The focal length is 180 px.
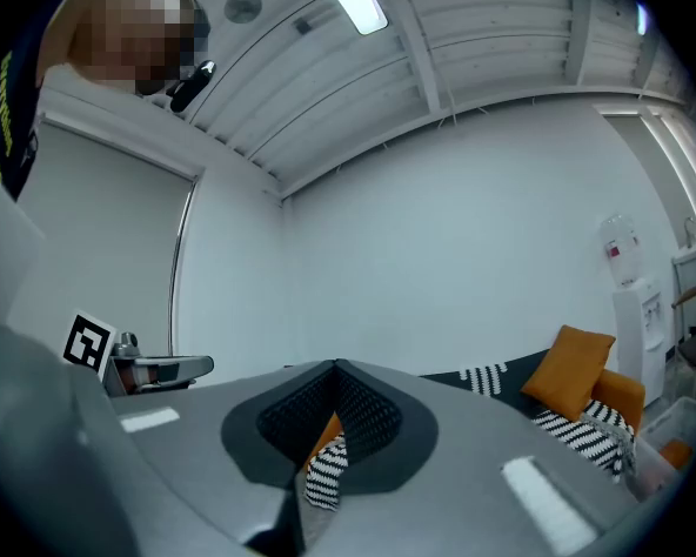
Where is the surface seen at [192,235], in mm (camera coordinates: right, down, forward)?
(-1137, -311, 1019)

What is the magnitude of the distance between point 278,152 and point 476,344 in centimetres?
241.6

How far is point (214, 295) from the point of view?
44.20 inches

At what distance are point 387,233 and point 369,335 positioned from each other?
2.747 ft

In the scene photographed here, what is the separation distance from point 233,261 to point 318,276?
0.774 m

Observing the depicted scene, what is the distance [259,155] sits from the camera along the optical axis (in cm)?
151.5

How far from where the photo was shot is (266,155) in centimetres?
154.0

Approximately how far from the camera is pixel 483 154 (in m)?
1.093

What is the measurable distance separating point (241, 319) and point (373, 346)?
42.28 inches

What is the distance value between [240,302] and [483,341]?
1.809 metres

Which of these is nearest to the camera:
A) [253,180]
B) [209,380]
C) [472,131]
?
[209,380]

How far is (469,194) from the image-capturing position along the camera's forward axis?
1140 mm

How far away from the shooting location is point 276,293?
65.86 inches

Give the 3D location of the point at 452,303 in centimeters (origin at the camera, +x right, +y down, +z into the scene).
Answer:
(70.9, 17.4, 111.7)

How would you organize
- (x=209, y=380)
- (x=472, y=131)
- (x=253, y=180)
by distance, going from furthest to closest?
(x=253, y=180), (x=472, y=131), (x=209, y=380)

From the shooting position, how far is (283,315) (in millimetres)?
1697

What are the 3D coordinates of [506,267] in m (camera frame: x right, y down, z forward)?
(1.056, -0.069, 0.970)

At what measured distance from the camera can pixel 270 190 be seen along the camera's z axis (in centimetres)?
180.3

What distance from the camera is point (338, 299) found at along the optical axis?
155.1cm

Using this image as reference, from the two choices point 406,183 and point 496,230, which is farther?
point 406,183

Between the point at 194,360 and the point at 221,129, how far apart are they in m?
1.989

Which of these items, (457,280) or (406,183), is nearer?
(457,280)
